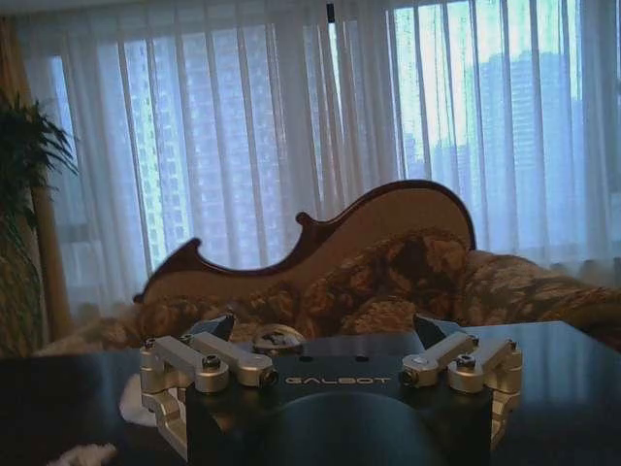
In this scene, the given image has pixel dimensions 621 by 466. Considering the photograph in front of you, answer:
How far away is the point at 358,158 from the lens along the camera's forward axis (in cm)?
235.7

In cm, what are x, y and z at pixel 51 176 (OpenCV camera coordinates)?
(-165.2, -38.9, 242.7)

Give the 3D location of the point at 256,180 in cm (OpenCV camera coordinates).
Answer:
(-31.8, -35.3, 238.7)

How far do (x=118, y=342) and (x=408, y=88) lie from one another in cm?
206.2

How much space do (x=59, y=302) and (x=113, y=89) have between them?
1.41 meters

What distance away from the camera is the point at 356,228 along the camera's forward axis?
176.8cm

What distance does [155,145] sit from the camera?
2396 millimetres

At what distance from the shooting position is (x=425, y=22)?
2256 mm

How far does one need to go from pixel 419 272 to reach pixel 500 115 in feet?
4.46

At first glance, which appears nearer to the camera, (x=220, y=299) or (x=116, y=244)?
(x=220, y=299)

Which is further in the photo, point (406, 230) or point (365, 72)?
point (365, 72)

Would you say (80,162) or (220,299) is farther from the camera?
(80,162)

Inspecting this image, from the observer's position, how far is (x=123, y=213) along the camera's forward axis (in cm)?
245.0

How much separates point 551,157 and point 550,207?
29.8 centimetres

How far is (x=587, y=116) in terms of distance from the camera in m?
2.24

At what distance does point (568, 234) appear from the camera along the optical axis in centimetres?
231.0

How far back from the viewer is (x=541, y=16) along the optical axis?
220.1cm

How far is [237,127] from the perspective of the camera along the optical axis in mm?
2363

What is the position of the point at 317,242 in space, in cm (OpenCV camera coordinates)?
(5.1, 2.9, 181.8)

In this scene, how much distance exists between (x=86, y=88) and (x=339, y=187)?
172.8 centimetres

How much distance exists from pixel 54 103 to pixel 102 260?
105.7 cm
